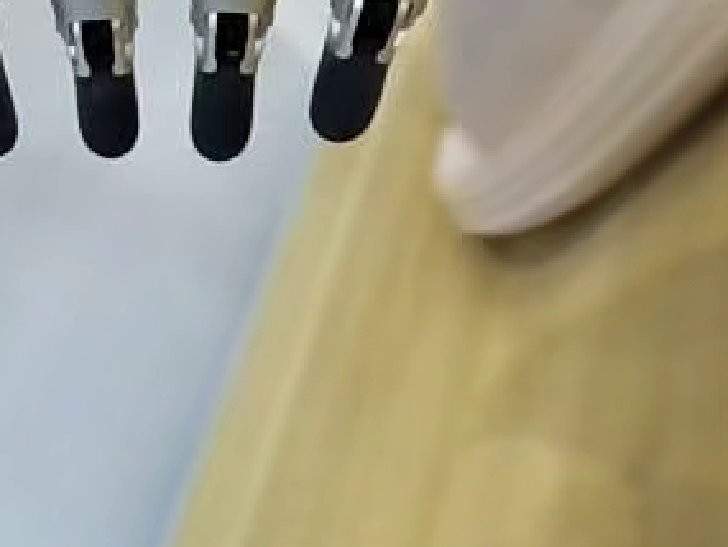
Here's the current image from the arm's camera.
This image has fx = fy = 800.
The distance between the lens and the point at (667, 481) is 146 mm.
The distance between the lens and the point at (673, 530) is 139 mm.
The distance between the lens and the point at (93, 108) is 158 mm.
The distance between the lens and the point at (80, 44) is 149 mm.
